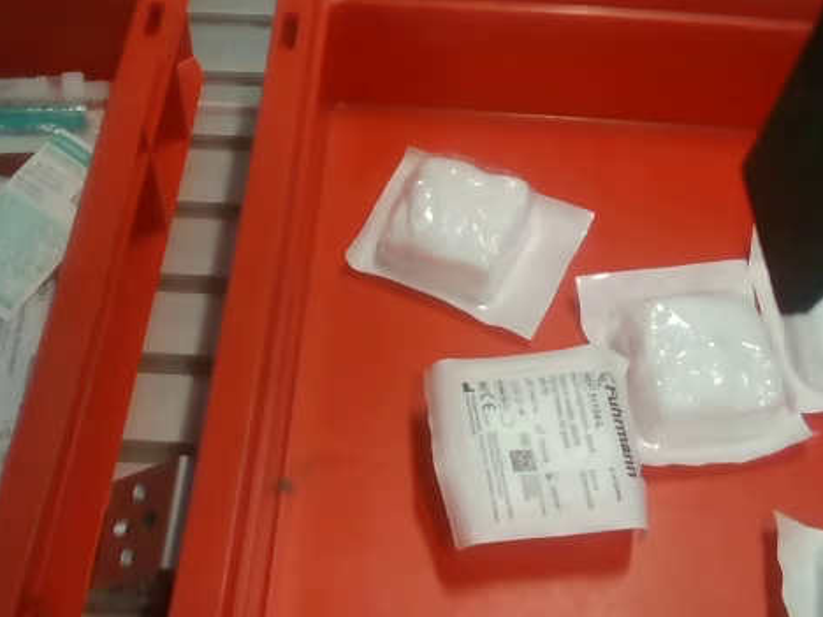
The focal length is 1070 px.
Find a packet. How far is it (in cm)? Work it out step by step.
Position in the image: (465, 234)
Endpoints: (378, 200), (562, 275)
Size in pixels = √((562 − 378)² + (275 − 200)²) = 199 px
Real size ≈ 8.5 cm
Distance from the camera = focal length × real size ÷ size in pixels = 1070 × 8.5 ÷ 199 = 45.7 cm
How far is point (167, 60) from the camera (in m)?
0.429
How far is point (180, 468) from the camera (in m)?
0.368
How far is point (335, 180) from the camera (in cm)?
47.7
